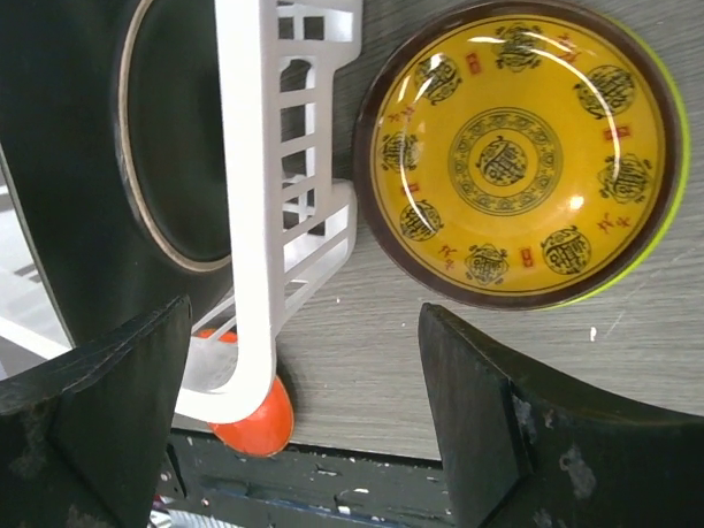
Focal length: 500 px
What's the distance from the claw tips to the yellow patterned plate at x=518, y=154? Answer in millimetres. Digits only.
157
